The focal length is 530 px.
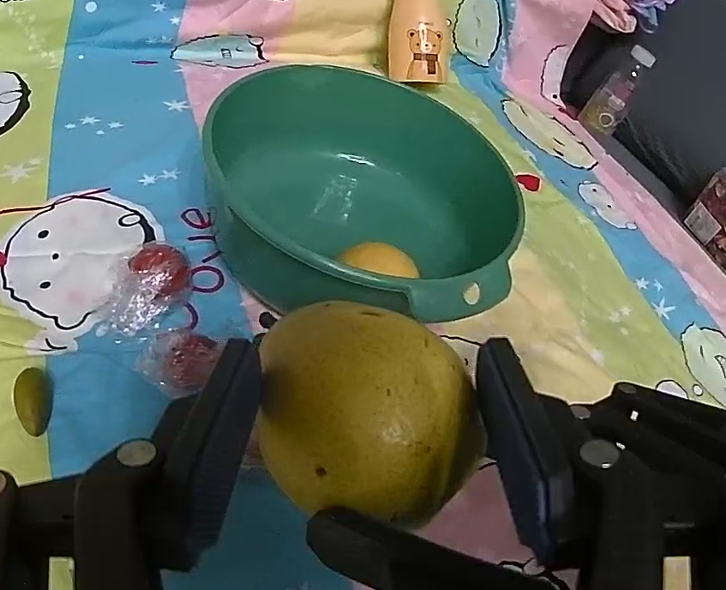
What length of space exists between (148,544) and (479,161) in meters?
0.350

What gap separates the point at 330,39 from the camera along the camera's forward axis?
22.12 inches

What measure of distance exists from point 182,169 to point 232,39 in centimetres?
23.7

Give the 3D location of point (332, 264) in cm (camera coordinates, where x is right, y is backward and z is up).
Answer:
(-1.4, -24.6, 1.4)

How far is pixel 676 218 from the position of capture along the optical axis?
0.669 meters

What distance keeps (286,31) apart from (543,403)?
1.788 feet

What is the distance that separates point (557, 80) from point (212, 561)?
817 millimetres

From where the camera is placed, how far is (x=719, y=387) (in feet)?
1.302

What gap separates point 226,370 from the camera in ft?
0.356

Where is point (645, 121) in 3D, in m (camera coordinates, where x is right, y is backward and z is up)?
(0.456, -0.724, 0.266)

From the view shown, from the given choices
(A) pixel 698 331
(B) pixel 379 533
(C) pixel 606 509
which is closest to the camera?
(C) pixel 606 509

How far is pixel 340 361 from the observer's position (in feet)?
0.374

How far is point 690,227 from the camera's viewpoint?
648 millimetres

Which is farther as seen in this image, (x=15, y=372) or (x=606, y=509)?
(x=15, y=372)

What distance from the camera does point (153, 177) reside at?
0.349 metres

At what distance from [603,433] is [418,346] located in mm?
70

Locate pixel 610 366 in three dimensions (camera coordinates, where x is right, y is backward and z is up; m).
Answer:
(0.186, -0.365, -0.059)

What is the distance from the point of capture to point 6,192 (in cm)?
29.3

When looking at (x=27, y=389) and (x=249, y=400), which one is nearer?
(x=249, y=400)

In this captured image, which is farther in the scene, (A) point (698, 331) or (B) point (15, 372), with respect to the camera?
(A) point (698, 331)

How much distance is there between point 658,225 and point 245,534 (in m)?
0.610

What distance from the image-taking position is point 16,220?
0.927 feet

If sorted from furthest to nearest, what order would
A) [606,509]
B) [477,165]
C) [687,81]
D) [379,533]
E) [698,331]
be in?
[687,81] → [698,331] → [477,165] → [379,533] → [606,509]
